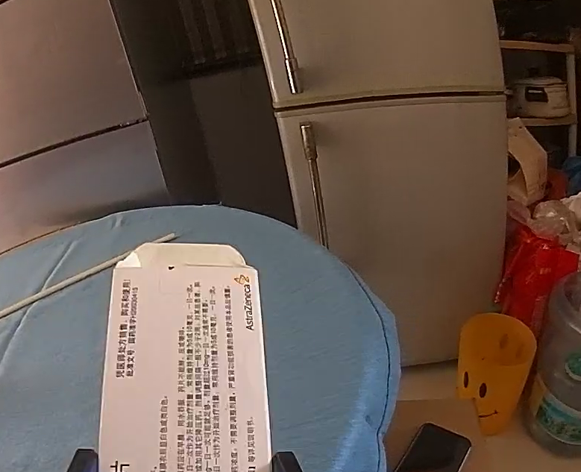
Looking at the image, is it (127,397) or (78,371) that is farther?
(78,371)

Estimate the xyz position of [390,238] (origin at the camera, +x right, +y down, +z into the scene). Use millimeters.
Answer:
(223, 0, 1008)

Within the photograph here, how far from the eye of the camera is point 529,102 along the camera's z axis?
47.73 inches

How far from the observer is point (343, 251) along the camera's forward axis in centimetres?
101.2

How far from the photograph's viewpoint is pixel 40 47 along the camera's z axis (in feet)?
2.479

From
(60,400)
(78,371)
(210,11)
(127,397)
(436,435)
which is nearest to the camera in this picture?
(127,397)

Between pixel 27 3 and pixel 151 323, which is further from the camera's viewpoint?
pixel 27 3

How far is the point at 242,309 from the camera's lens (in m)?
0.131

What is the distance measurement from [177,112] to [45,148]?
0.397 m

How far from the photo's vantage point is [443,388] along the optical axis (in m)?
1.114

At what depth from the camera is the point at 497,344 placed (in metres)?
1.011

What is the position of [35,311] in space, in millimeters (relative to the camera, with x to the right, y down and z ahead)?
(-358, 97, 569)

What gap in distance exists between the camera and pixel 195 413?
107mm

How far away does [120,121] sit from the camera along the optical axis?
2.777ft

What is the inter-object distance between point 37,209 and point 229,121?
0.776 meters

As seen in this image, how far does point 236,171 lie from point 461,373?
0.995m

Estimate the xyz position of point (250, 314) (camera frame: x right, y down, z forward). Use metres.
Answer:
(-0.011, 0.022, 0.130)

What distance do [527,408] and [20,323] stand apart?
1.086 meters

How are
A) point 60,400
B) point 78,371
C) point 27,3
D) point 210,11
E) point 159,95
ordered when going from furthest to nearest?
point 210,11 → point 159,95 → point 27,3 → point 78,371 → point 60,400

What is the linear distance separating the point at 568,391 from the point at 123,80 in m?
1.088

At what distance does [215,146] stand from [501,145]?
943 mm

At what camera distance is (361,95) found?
88.0 cm
